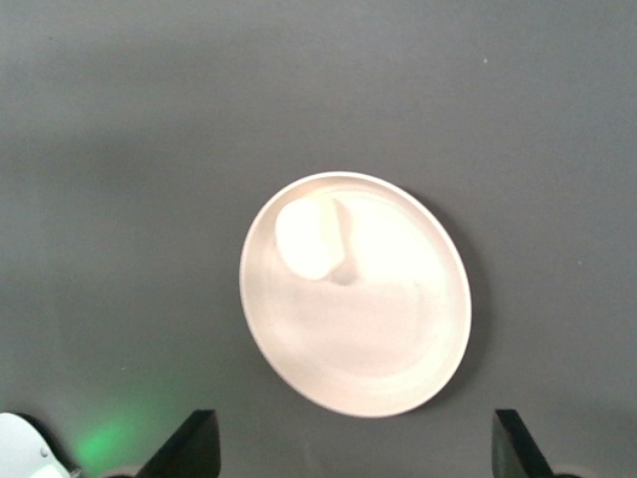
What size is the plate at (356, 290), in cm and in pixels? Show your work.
Physical size ≈ 19.8 cm
Edge pixels: (265, 204), (444, 384)
Apparent size = √((444 − 265)² + (384 − 204)²) = 254 px
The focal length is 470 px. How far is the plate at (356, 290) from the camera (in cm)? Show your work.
Distance from the camera = focal length × physical size ÷ apparent size = 470 × 19.8 ÷ 254 = 36.6 cm
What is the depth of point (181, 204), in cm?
43.0
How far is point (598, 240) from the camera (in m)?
0.31
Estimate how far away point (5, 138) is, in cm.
49.9
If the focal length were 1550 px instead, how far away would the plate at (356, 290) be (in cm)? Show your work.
Distance from the camera = focal length × physical size ÷ apparent size = 1550 × 19.8 ÷ 254 = 120.8 cm
